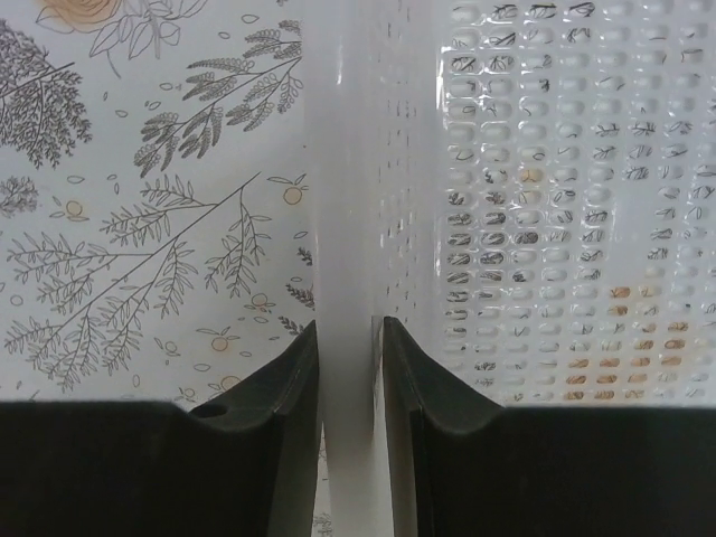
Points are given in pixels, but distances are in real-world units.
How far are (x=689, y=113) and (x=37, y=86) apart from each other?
29.1 cm

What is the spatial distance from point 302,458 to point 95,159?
187 mm

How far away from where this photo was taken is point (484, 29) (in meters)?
0.184

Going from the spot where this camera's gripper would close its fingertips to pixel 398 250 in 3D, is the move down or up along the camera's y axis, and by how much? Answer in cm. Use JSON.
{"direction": "up", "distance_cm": 3.0}

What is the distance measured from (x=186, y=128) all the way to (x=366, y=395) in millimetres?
151

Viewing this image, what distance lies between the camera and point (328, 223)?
0.344 ft

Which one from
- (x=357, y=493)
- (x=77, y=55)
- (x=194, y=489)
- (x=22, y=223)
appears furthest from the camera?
(x=22, y=223)

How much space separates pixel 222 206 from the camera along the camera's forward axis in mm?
210

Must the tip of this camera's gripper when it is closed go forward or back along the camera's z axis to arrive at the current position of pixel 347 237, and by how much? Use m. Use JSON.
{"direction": "back", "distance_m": 0.042}

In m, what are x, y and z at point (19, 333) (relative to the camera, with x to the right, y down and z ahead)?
(-0.181, 0.032, 0.231)

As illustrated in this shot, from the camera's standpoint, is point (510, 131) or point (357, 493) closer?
point (357, 493)

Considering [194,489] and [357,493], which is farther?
[357,493]

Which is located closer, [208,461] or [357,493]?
[208,461]

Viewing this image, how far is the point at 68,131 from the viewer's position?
201mm

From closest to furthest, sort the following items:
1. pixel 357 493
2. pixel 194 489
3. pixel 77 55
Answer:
pixel 194 489
pixel 357 493
pixel 77 55

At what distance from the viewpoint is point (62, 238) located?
0.708 ft

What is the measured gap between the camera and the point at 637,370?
229 millimetres

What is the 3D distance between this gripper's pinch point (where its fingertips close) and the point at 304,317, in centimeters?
8.1

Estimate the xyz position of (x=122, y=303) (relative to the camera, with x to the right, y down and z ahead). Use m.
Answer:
(-0.122, 0.016, 0.225)

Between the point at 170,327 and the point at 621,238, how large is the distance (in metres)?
0.229

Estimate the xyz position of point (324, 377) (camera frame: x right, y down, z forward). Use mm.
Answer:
(-9, 28, 116)

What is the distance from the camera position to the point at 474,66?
0.188 meters

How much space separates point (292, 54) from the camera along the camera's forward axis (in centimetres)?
19.0

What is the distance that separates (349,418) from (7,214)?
0.205m

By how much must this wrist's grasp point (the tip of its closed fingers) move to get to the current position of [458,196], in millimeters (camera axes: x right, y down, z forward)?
(48, -55, 54)

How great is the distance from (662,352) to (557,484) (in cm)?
24.5

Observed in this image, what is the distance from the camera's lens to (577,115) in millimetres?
193
